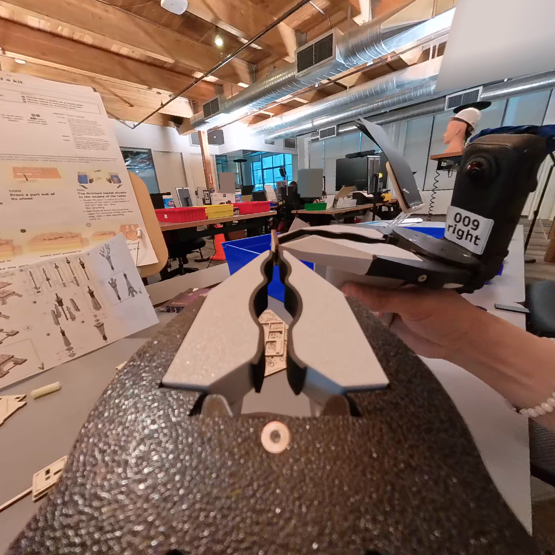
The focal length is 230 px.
pixel 492,393/pixel 404,238 closer to camera: Pixel 404,238
depth to pixel 317,76: 3.5 m
measured depth of pixel 298,0: 3.2 m
pixel 533,245 observed depth: 3.5 m
depth reading for pixel 279,44: 3.7 m
